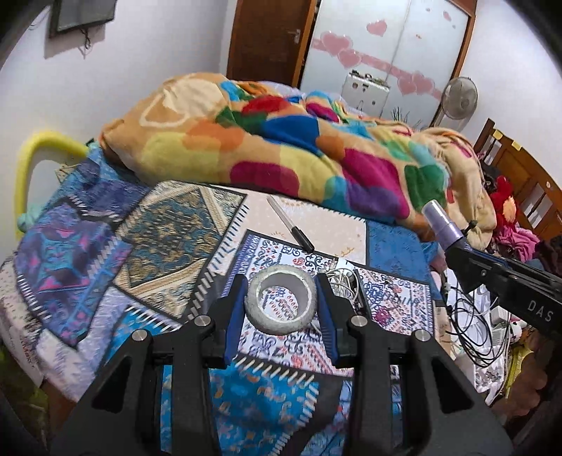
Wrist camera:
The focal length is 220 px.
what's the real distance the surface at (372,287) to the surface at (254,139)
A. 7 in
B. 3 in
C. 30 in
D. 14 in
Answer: D
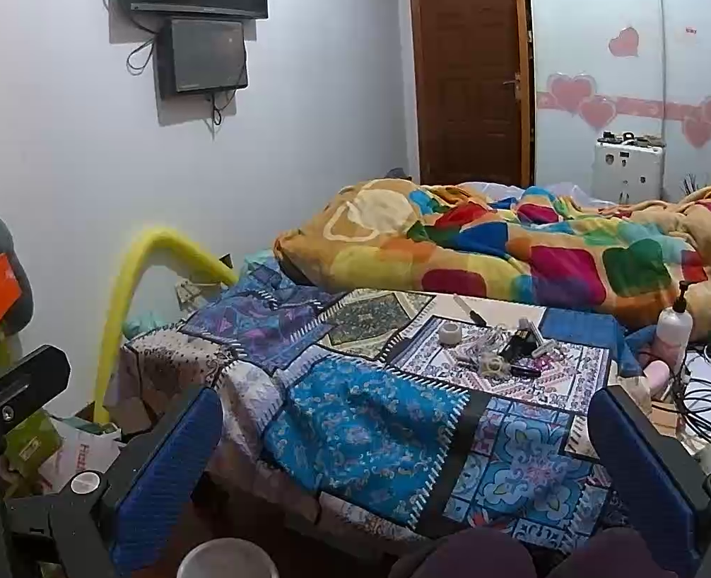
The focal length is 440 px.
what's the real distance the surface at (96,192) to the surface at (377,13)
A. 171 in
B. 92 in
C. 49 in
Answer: B
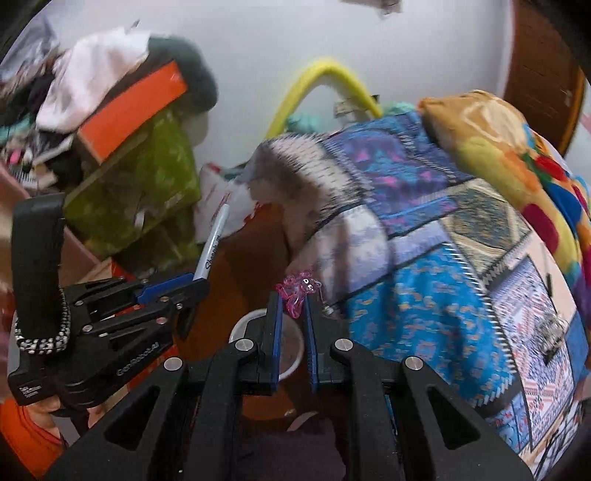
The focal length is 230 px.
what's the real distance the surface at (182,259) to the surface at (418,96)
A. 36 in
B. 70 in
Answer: B
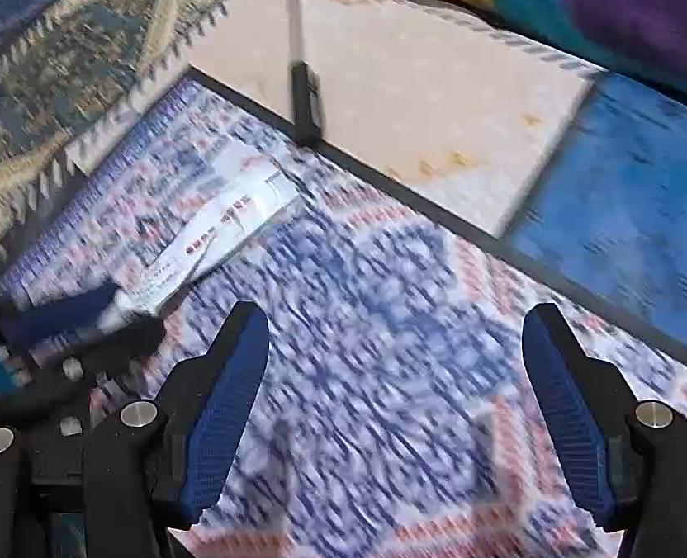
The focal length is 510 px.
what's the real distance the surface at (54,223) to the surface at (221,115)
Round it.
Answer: 4 in.
